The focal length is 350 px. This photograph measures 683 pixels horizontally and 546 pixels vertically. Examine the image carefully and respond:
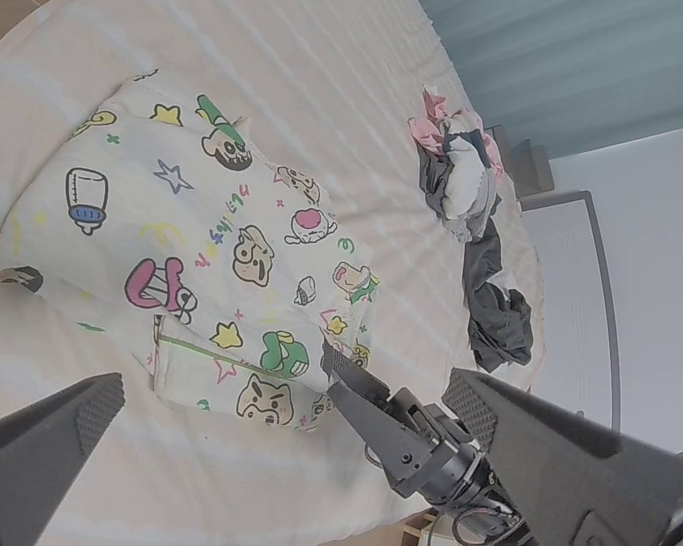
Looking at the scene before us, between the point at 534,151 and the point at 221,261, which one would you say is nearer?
the point at 221,261

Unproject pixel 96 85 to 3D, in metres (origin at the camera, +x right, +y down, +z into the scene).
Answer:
(-0.170, -0.128, 0.181)

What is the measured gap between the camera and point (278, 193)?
0.275m

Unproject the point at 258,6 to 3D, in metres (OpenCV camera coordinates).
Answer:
(-0.091, -0.319, 0.331)

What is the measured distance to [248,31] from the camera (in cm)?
31.5

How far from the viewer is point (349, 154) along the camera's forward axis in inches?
17.90

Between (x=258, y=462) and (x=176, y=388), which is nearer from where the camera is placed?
(x=176, y=388)

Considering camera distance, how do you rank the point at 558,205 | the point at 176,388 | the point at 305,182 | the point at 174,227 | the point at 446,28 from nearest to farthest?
the point at 174,227
the point at 176,388
the point at 305,182
the point at 446,28
the point at 558,205

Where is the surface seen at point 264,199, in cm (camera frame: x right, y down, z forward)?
(-6.0, -5.7, 26.3)

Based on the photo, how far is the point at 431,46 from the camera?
0.990 metres

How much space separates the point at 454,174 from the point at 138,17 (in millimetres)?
601

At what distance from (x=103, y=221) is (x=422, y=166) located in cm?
63.1

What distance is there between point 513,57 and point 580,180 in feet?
2.953

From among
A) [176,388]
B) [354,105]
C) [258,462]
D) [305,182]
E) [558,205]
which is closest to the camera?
[176,388]

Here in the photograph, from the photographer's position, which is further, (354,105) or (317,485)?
(354,105)

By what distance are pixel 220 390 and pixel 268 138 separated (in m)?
0.242

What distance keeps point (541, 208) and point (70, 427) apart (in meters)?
2.302

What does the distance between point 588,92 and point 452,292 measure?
164.9 centimetres

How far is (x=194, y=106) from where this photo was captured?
0.728ft

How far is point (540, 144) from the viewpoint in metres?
1.995

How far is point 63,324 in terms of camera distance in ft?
0.530

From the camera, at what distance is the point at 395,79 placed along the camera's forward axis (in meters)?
0.648

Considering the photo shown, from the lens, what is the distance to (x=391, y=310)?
19.98 inches
